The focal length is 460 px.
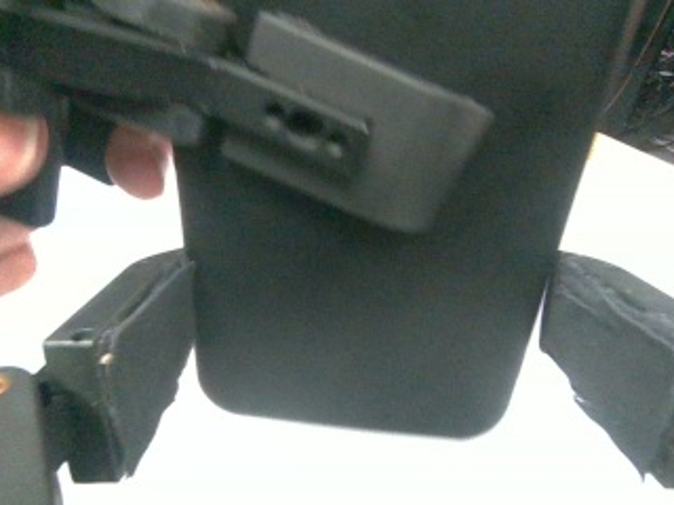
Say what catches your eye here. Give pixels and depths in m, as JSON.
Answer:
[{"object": "case", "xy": [361, 348], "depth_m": 0.089}]

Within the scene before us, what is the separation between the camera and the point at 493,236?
0.293ft

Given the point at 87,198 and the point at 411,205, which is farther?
the point at 87,198

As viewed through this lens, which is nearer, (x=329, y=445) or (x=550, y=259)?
(x=550, y=259)

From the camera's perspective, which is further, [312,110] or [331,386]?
[331,386]

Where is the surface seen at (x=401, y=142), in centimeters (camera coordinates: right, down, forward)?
(0.9, -1.5, 6.2)

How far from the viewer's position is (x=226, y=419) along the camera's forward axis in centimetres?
21.1

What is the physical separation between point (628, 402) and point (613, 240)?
28.0 centimetres

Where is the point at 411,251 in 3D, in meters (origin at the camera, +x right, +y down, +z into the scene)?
(0.014, 0.000, 0.088)

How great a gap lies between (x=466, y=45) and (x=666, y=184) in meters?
0.444

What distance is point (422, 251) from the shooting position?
0.288ft

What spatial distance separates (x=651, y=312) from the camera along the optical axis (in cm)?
7.8

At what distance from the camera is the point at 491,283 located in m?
0.086

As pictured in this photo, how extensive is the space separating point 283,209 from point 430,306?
0.109 feet

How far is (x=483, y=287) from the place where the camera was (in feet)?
0.276

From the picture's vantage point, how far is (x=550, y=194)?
8.6 centimetres

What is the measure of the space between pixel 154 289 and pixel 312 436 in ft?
0.473

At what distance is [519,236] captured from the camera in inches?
3.52
